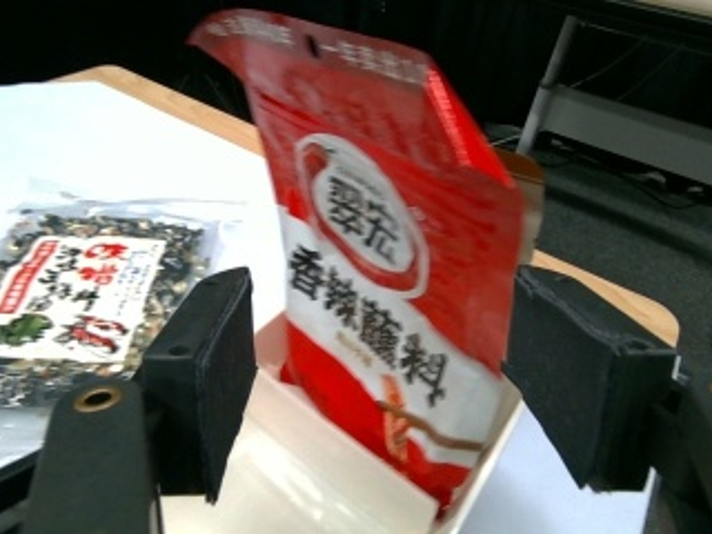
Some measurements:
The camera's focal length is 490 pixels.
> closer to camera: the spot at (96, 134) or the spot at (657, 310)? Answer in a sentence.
Of the spot at (96, 134) and the spot at (657, 310), nearest the camera position is the spot at (657, 310).
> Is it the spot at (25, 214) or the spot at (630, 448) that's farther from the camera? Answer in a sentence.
Of the pair the spot at (25, 214) and the spot at (630, 448), the one farther out is the spot at (25, 214).
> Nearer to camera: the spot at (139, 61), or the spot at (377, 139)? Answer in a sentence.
Checking the spot at (139, 61) against the spot at (377, 139), the one with less depth is the spot at (377, 139).
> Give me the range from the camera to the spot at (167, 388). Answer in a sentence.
The spot at (167, 388) appears at a camera distance of 6.7 centimetres.
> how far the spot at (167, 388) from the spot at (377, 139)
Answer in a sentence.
The segment joining the spot at (167, 388) and the spot at (377, 139) has a length of 11.3 centimetres.
